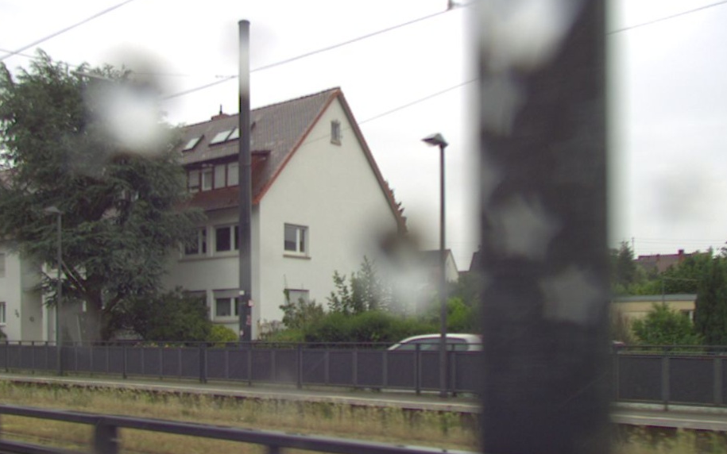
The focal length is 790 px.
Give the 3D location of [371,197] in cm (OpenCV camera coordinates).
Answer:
(31, -137, 3964)

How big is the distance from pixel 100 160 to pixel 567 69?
30.8 m

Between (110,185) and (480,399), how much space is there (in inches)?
802

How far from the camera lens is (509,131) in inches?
68.9

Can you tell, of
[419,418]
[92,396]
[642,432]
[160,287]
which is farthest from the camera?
[160,287]

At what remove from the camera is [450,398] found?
45.1ft

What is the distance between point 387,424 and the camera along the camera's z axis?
38.5 ft

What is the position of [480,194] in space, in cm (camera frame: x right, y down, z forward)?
(24, -6, 174)

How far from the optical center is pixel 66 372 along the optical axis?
20820mm

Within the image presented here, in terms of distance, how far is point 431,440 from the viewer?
34.8 feet

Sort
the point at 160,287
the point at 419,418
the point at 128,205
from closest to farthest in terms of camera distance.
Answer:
the point at 419,418 → the point at 160,287 → the point at 128,205

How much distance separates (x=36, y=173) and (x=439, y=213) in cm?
2112

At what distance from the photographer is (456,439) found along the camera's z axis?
10.6 m

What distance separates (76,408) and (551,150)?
15351 millimetres

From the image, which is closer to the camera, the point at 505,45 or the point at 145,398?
the point at 505,45

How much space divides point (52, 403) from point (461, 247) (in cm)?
1669

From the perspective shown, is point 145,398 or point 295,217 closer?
point 145,398

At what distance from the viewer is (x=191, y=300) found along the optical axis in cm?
3341

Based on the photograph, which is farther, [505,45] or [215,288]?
[215,288]

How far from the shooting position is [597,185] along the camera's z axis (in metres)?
1.60

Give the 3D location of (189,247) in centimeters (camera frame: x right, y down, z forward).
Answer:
(-712, 78, 3189)

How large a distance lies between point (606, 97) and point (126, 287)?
30.6 metres

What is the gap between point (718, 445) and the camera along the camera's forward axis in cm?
926
